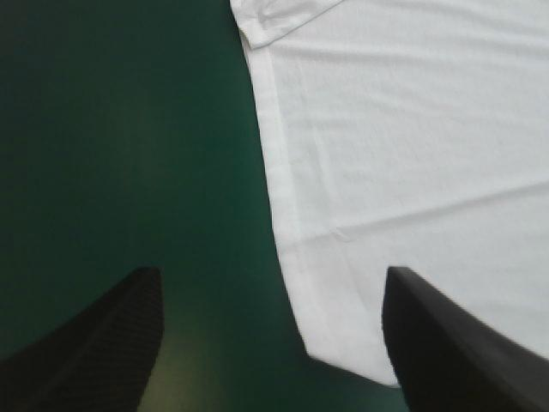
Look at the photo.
> For alignment with the cloth at <403, 109>, how should the TCP move across and up or down in its own frame? Answer in a sentence.
Centering the claw on the cloth at <403, 109> means moving it 0.116 m right and 0.002 m up.
> How deep is the cloth at <403, 109> relative to the fingertips, in the gripper's pointing direction? Answer in a sentence.
The approach-axis offset between the TCP and the cloth at <403, 109> is 0.267 m.
